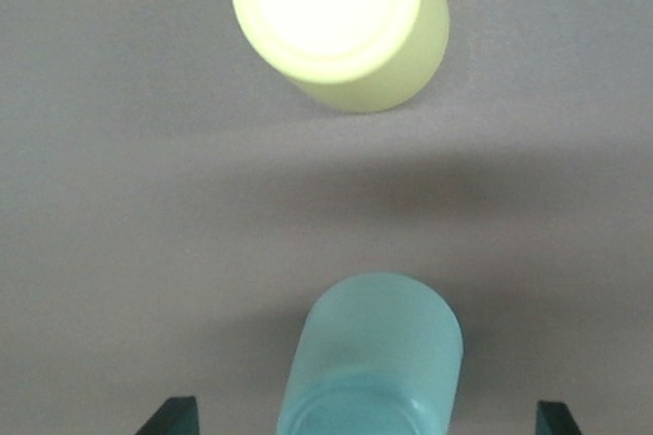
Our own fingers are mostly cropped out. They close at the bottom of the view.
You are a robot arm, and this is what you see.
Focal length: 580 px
Fingertips to the light blue cup: how far?
=> Roughly 1.1 in
